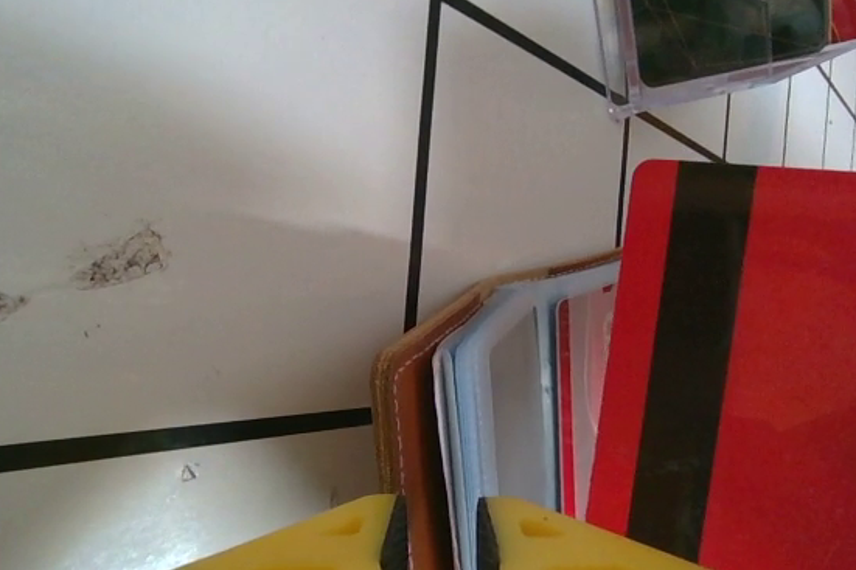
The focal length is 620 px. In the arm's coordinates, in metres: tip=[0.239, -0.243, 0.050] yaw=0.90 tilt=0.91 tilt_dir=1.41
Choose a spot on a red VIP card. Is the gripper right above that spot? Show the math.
Red VIP card: pixel (769, 378)
Spot straight below the gripper: (283, 463)
Offset right in the image ≈ 0.030 m
Offset up in the image ≈ 0.023 m
Image right, in the arm's axes = (cos(yaw), sin(yaw)) = (cos(0.90), sin(0.90)) = (0.622, 0.783)
Image up, in the arm's axes = (-sin(yaw), cos(yaw)) = (-0.783, 0.622)
Move = offset right × image right + offset up × image up = 0.030 × (0.622, 0.783) + 0.023 × (-0.783, 0.622) = (0.001, 0.038) m
Target = tip + move = (0.239, -0.243) + (0.001, 0.038) = (0.240, -0.205) m
Distance to move = √(0.001² + 0.038²) = 0.038 m
Lined up (within 0.02 m)? 0.038 ≥ 0.02, so no
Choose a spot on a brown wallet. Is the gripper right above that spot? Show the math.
Brown wallet: pixel (407, 437)
Spot straight below the gripper: (283, 463)
Offset right in the image ≈ 0.016 m
Offset up in the image ≈ 0.006 m
Image right, in the arm's axes = (cos(yaw), sin(yaw)) = (cos(0.90), sin(0.90)) = (0.622, 0.783)
Image up, in the arm's axes = (-sin(yaw), cos(yaw)) = (-0.783, 0.622)
Move = offset right × image right + offset up × image up = 0.016 × (0.622, 0.783) + 0.006 × (-0.783, 0.622) = (0.005, 0.016) m
Target = tip + move = (0.239, -0.243) + (0.005, 0.016) = (0.244, -0.227) m
Distance to move = √(0.005² + 0.016²) = 0.017 m
Lined up (within 0.02 m)? 0.017 < 0.02, so yes
